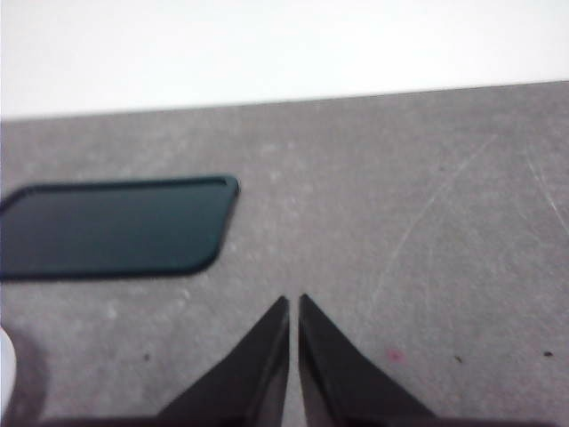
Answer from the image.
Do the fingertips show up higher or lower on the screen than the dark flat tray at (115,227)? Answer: Lower.
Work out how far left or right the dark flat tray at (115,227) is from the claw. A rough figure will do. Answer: 17 cm left.
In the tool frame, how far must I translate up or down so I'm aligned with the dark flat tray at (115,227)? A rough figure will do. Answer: 8 cm down.
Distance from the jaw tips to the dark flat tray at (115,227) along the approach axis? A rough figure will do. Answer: 26 cm.
